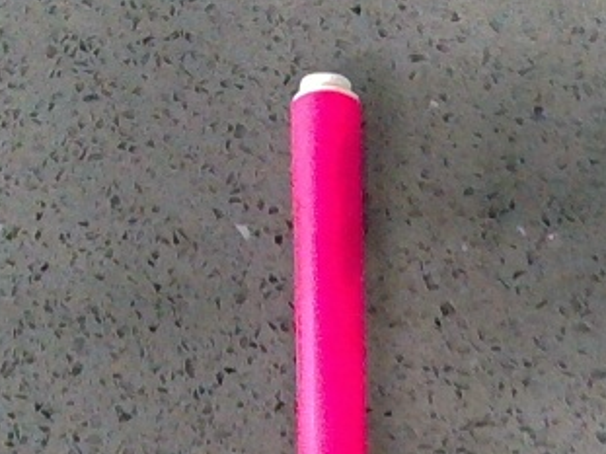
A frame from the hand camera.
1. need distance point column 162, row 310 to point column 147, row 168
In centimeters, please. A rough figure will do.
Approx. 4 cm.
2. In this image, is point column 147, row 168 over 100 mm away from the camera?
Yes.
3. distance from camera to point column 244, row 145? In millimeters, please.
Approx. 190 mm.
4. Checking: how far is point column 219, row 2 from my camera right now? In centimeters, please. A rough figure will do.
Approx. 20 cm.
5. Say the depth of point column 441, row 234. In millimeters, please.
Approx. 176 mm.
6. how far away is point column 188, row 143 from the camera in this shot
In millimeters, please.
Approx. 194 mm.
